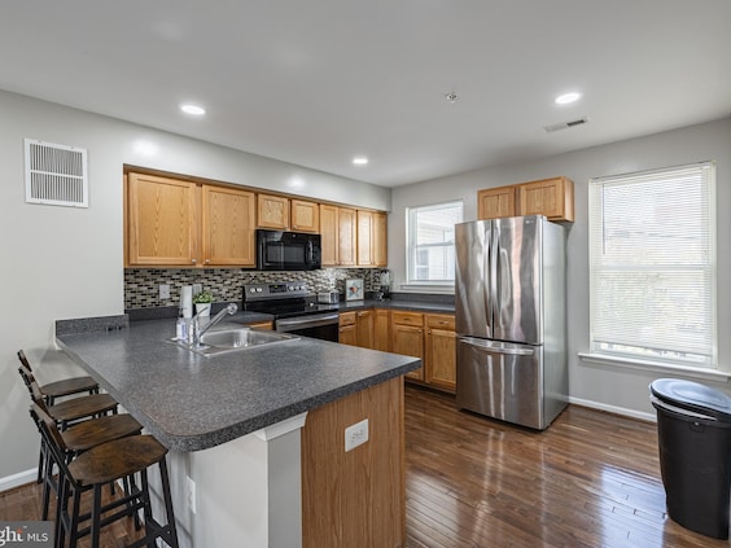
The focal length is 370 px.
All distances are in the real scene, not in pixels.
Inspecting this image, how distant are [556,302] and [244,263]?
297cm

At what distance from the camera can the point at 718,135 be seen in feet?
9.35

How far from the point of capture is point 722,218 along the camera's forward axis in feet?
9.29

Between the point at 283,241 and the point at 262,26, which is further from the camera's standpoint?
the point at 283,241

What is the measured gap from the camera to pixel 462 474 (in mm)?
2444

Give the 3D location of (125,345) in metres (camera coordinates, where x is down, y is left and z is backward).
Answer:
(0.43, 1.43, -2.29)

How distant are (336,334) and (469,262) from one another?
1.64 metres

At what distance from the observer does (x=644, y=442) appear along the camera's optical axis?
2.82 metres

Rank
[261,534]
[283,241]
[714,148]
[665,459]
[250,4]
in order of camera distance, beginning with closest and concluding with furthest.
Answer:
1. [261,534]
2. [250,4]
3. [665,459]
4. [714,148]
5. [283,241]

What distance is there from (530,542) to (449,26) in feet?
8.33

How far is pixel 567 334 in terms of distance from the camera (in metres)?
3.62

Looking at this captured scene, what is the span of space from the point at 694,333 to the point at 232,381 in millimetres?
3564

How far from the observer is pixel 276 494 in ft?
4.01

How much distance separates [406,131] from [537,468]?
272 cm

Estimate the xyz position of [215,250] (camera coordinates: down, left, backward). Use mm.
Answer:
(-216, 1377, -3513)

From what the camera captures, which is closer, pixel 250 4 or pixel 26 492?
pixel 250 4

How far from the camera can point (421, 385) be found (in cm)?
433

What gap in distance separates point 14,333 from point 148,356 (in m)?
1.24

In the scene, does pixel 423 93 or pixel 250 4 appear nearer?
pixel 250 4

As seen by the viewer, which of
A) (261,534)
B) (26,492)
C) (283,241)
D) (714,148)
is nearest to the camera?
(261,534)

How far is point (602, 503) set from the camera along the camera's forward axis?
2.10 m

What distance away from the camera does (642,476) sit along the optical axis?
7.78 feet

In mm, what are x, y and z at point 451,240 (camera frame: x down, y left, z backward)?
(-430, -1105, -4741)
